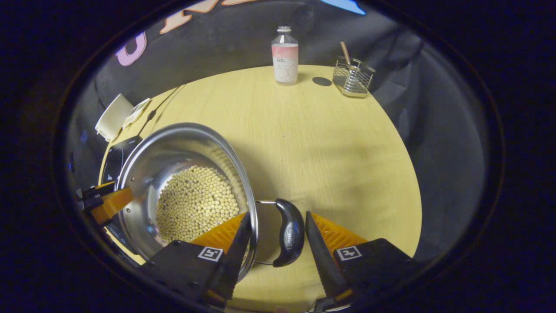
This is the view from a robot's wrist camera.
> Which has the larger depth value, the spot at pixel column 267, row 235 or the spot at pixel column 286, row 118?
spot at pixel column 286, row 118
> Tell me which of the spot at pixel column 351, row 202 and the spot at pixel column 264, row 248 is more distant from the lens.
spot at pixel column 351, row 202
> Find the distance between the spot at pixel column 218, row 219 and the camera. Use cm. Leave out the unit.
17.4
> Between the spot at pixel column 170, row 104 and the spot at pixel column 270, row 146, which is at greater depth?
spot at pixel column 170, row 104
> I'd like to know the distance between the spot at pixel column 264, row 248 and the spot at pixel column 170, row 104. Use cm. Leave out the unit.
50.3
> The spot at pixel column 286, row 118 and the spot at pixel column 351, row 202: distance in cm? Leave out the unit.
20.4
